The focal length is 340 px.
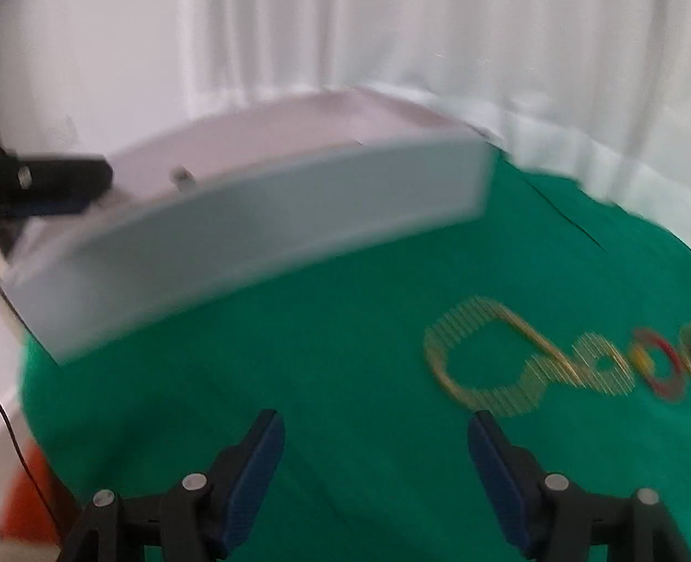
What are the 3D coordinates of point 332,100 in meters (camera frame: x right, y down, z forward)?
(-0.027, -0.301, 0.504)

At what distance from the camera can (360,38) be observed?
0.569 meters

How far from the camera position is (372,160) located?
27.2cm

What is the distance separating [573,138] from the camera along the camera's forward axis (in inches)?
17.01

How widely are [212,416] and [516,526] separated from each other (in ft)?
0.609

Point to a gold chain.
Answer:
(561, 367)

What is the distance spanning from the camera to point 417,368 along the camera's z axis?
215mm

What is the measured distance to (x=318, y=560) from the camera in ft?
0.406

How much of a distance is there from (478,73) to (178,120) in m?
0.926

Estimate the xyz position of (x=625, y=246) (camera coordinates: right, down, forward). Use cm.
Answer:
(35.6, -5.7, 32.1)

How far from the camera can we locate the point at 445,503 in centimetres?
14.5

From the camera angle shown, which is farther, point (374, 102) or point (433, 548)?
point (374, 102)

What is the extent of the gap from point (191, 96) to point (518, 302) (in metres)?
1.144

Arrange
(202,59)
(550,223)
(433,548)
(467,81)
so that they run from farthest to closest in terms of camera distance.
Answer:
(202,59) > (467,81) > (550,223) > (433,548)

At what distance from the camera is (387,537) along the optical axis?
131 millimetres

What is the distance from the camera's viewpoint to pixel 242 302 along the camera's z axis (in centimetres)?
27.3

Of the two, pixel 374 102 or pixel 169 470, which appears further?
pixel 374 102

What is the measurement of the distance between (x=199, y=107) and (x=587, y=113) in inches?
42.48
